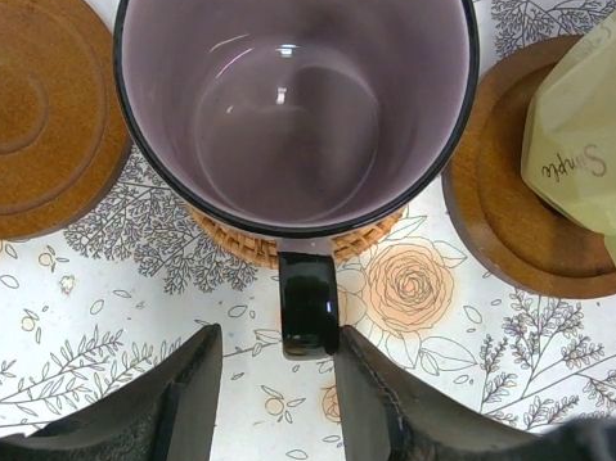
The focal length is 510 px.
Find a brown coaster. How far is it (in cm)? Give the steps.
Position in the image: (525, 243)
Edge pixels: (501, 62), (544, 293)
Span in pixels = √((544 − 501)² + (293 − 62)²) = 235 px
Real span ≈ 9.7 cm
Distance from the camera = focal length × real span / span in pixels = 510 × 9.7 / 235 = 21.1 cm
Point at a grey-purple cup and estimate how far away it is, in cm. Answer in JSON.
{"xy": [296, 93], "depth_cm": 19.1}
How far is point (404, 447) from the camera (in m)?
0.069
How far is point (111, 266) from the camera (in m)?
0.212
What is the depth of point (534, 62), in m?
0.204
